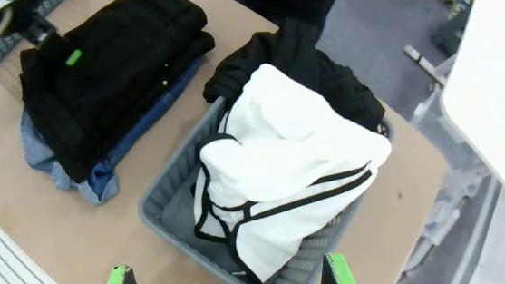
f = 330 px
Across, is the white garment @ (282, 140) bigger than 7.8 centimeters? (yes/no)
yes
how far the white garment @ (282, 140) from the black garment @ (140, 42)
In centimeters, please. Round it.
28 centimeters
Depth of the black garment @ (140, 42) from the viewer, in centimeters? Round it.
47 centimeters
